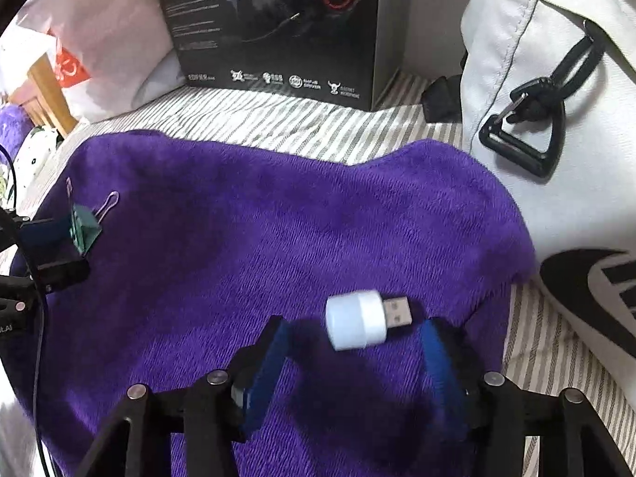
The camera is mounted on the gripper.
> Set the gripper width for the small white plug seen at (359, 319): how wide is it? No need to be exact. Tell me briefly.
Measured across, the small white plug seen at (359, 319) comes to 2cm.
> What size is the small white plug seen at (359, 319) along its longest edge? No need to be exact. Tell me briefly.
The estimated length of the small white plug seen at (359, 319) is 4cm.
